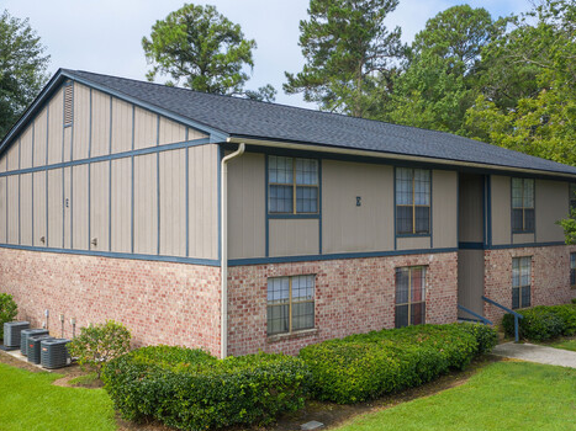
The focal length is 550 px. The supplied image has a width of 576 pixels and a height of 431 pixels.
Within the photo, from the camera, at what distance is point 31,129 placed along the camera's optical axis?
58.1ft

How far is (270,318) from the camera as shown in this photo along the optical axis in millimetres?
11719

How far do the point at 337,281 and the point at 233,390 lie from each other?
15.7 ft

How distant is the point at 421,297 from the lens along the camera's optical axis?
1483 centimetres

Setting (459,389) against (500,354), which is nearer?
(459,389)

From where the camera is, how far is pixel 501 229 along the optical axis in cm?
1737

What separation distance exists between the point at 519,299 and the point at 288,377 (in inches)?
467

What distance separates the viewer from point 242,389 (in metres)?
8.71

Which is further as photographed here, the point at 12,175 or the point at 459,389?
the point at 12,175

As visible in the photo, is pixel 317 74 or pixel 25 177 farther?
pixel 317 74

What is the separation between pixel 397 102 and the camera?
4044cm

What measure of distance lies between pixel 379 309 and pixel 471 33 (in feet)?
139

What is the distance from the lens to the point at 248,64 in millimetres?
40889

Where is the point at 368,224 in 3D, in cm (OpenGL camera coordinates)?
(200, -23, -1352)

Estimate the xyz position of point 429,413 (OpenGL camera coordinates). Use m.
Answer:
(2.48, -3.46, -9.45)

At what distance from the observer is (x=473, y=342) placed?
42.4ft

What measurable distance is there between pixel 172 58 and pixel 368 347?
35.0 metres

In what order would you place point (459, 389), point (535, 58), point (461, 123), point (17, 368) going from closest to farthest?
point (459, 389) → point (17, 368) → point (535, 58) → point (461, 123)

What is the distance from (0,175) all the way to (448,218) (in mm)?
15615

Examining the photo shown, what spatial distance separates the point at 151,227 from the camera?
41.7 ft

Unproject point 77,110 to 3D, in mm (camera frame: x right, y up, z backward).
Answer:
(-5862, 2935, -15356)

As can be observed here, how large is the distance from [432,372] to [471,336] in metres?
2.11

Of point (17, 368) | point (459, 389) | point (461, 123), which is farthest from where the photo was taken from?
point (461, 123)
